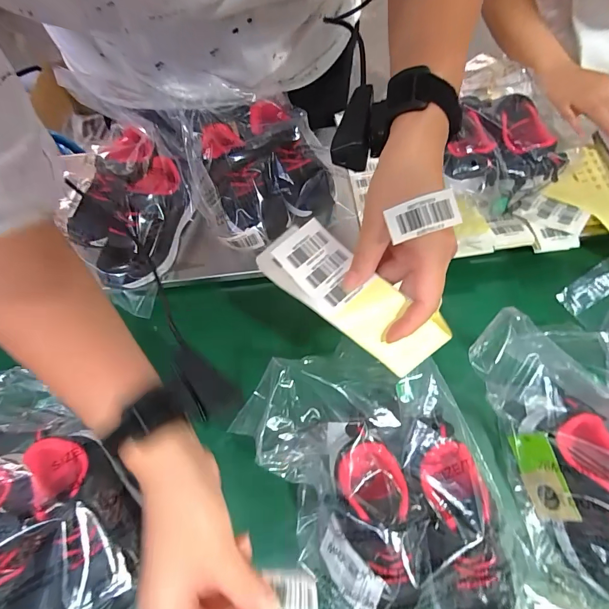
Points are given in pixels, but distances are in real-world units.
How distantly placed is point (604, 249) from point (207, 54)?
0.528 meters

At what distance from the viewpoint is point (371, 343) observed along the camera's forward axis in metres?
0.291

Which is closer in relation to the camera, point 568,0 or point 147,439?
point 147,439

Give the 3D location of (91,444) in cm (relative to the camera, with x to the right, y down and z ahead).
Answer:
(-22.4, 14.7, 38.7)

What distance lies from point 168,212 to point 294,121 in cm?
20.1

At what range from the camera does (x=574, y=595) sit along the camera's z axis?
0.336m

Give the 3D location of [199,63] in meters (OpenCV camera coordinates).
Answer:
(-0.124, -0.284, 0.434)

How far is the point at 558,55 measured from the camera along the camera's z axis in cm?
50.7

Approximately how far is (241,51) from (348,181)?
203mm

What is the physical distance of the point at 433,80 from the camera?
26.3 cm

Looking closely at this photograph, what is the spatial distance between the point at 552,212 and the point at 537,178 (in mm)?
50

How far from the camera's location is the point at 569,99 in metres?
0.485

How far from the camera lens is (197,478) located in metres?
0.253

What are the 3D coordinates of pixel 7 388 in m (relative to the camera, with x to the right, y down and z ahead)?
(-0.342, 0.096, 0.424)

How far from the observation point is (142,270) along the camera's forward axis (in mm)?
438

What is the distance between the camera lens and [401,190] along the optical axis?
254mm

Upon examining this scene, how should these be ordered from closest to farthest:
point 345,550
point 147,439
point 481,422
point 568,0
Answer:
point 147,439 < point 345,550 < point 481,422 < point 568,0

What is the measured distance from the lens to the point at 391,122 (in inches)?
11.11

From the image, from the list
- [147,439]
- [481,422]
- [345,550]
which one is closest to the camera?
[147,439]

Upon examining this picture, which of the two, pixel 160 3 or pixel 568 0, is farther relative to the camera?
pixel 568 0

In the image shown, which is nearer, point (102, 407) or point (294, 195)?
point (102, 407)

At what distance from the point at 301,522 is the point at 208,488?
0.169 m

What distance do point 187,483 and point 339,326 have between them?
15.5 centimetres
